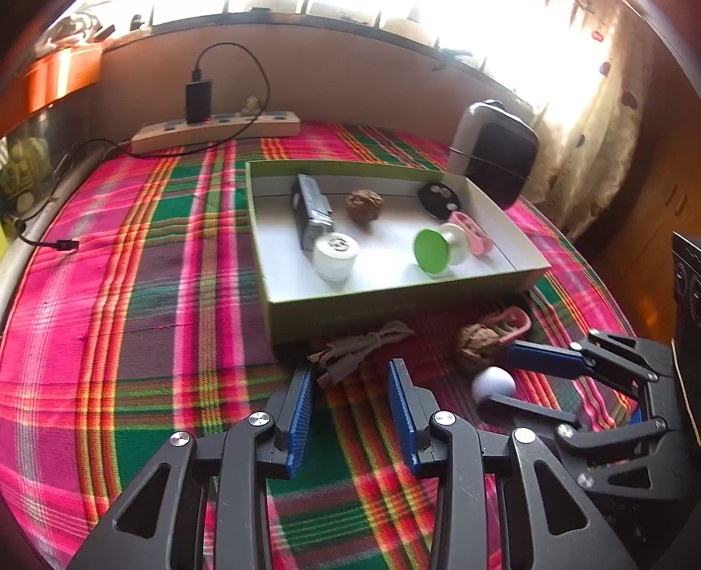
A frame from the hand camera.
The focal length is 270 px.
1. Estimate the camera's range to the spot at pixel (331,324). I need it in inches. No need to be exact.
5 in.
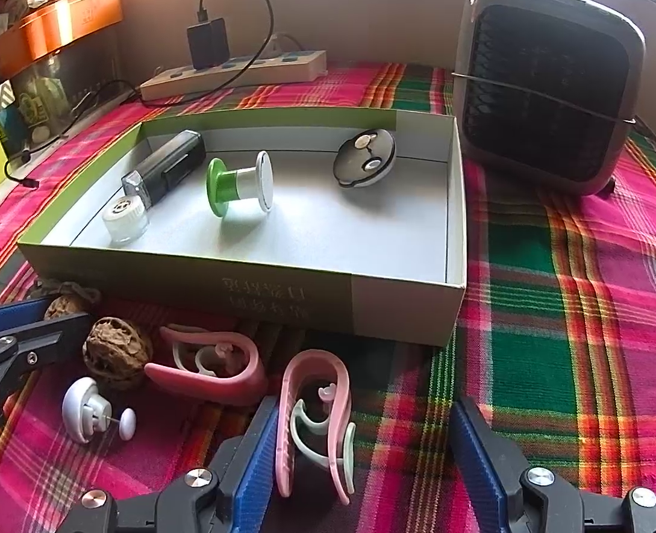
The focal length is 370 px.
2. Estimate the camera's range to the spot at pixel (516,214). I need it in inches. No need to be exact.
8 in.
